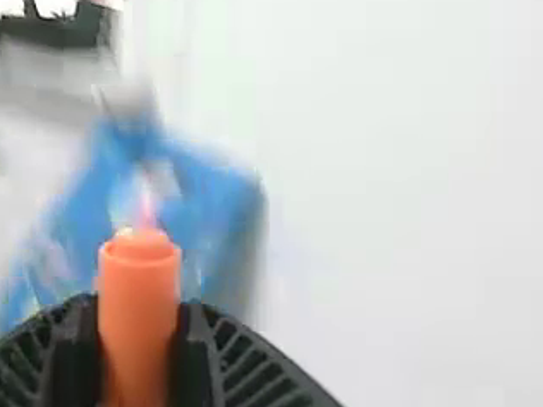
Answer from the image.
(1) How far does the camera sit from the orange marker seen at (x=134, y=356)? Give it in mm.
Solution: 120 mm
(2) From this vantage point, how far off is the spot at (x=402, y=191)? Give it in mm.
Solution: 575 mm
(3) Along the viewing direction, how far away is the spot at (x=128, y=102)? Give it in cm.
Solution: 71.5 cm
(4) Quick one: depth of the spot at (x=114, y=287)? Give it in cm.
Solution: 11.9 cm
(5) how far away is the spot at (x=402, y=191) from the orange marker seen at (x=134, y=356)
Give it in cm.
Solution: 47.0 cm
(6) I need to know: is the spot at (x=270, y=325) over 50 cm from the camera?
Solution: yes
